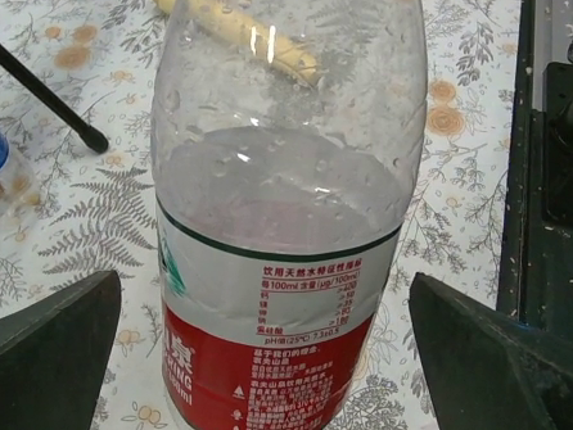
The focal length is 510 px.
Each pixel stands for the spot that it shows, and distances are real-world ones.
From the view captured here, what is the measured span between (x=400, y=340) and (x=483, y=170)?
187 millimetres

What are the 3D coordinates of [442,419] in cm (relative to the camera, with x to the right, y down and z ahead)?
(3.8, 5.0, 12.3)

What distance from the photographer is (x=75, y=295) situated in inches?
4.68

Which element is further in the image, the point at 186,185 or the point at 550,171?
the point at 550,171

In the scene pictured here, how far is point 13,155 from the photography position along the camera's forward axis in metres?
0.405

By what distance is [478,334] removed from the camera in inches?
4.06

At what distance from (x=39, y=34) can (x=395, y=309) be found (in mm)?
504

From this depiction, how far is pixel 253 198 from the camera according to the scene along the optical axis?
9.4 cm

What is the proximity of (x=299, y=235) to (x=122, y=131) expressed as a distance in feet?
1.442

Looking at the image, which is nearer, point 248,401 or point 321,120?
point 321,120

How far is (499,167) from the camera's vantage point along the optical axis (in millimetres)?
469

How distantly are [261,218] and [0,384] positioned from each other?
0.176 ft

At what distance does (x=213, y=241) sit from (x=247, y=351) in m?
0.029

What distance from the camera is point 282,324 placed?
0.352 ft

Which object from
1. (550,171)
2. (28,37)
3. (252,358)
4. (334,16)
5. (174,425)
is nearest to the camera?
(334,16)

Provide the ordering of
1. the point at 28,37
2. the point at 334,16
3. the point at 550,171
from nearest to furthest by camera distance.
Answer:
1. the point at 334,16
2. the point at 550,171
3. the point at 28,37

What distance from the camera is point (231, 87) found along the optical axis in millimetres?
93

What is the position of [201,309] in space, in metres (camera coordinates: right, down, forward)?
(-0.019, 0.021, 0.111)

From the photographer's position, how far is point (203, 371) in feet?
0.399

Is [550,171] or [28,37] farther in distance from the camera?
[28,37]

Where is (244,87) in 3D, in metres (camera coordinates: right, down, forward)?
(-0.008, -0.023, 0.092)

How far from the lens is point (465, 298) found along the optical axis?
124 millimetres

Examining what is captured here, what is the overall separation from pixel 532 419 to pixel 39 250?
1.391 feet
